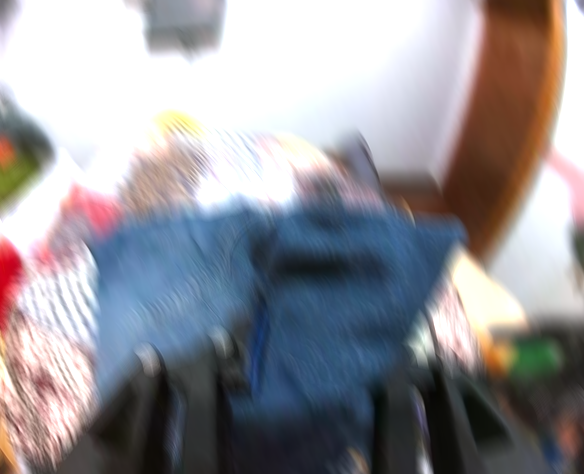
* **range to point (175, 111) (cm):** 111.6
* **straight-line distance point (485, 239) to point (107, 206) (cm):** 152.9
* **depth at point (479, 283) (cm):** 33.0
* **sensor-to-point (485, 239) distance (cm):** 100.0
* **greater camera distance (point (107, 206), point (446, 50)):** point (446, 50)
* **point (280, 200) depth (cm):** 41.1
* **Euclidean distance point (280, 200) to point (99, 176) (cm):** 43.5
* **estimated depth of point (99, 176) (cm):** 42.4
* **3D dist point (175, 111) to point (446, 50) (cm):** 199.2
